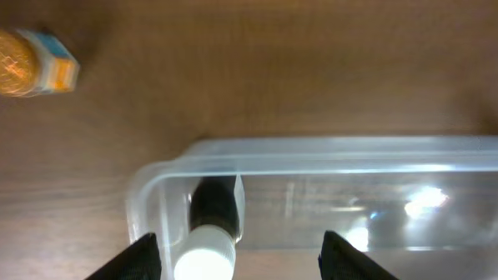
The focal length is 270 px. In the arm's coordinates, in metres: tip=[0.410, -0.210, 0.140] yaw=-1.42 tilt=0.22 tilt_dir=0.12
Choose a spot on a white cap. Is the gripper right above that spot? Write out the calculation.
White cap: at (203, 271)
Going straight down, the gripper lands at: (240, 150)
Error right in the picture: about -0.019 m
Error up in the picture: about -0.036 m
Picture right, in the arm's axes = (cos(yaw), sin(yaw)) = (cos(-1.42), sin(-1.42)) = (0.150, -0.989)
Picture up, in the arm's axes = (-sin(yaw), cos(yaw)) = (0.989, 0.150)
Move = error right * picture right + error up * picture up = -0.019 * (0.150, -0.989) + (-0.036) * (0.989, 0.150) = (-0.038, 0.013) m
New position = tip + move = (0.410, -0.210) + (-0.038, 0.013) = (0.372, -0.197) m
Distance to move = sqrt((-0.038)^2 + 0.013^2) = 0.040 m
Lined up (within 0.02 m)? 0.040 >= 0.02, so no
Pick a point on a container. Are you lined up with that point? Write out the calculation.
Container: at (407, 194)
Going straight down, the gripper lands at: (240, 150)
Error right in the picture: about 0.154 m
Error up in the picture: about -0.042 m
Picture right, in the arm's axes = (cos(yaw), sin(yaw)) = (cos(-1.42), sin(-1.42)) = (0.150, -0.989)
Picture up, in the arm's axes = (-sin(yaw), cos(yaw)) = (0.989, 0.150)
Move = error right * picture right + error up * picture up = 0.154 * (0.150, -0.989) + (-0.042) * (0.989, 0.150) = (-0.018, -0.159) m
New position = tip + move = (0.410, -0.210) + (-0.018, -0.159) = (0.392, -0.369) m
Distance to move = sqrt((-0.018)^2 + (-0.159)^2) = 0.160 m
Lined up (within 0.02 m)? 0.160 >= 0.02, so no
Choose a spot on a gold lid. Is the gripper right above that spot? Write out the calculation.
Gold lid: at (5, 57)
Going straight down, the gripper lands at: (240, 150)
Error right in the picture: about -0.150 m
Error up in the picture: about 0.071 m
Picture right, in the arm's axes = (cos(yaw), sin(yaw)) = (cos(-1.42), sin(-1.42)) = (0.150, -0.989)
Picture up, in the arm's axes = (-sin(yaw), cos(yaw)) = (0.989, 0.150)
Move = error right * picture right + error up * picture up = -0.150 * (0.150, -0.989) + 0.071 * (0.989, 0.150) = (0.048, 0.159) m
New position = tip + move = (0.410, -0.210) + (0.048, 0.159) = (0.458, -0.051) m
Distance to move = sqrt(0.048^2 + 0.159^2) = 0.166 m
Lined up (within 0.02 m)? 0.166 >= 0.02, so no
